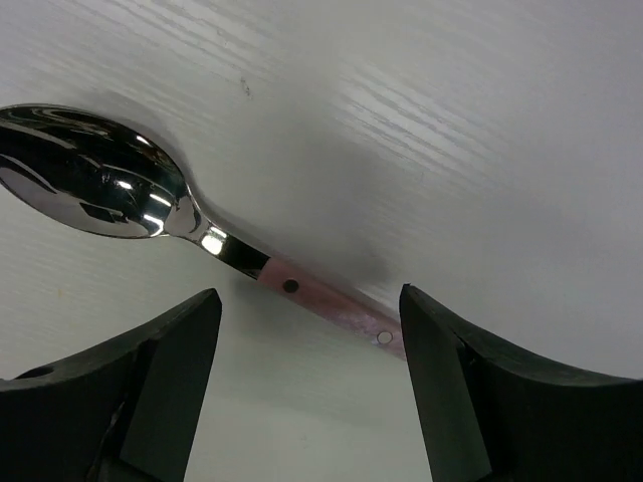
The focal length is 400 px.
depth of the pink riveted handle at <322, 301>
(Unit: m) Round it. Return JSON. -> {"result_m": 0.16}
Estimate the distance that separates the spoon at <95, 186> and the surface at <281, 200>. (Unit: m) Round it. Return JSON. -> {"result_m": 0.06}
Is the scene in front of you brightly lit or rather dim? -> The scene is rather dim, with muted light and soft shadows on the surface.
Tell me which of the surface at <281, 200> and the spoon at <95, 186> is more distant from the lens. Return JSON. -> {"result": "surface at <281, 200>"}
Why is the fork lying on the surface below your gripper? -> It isn't a fork but a spoon that is lying on the surface.
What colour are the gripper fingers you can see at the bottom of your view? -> The gripper fingers are black.
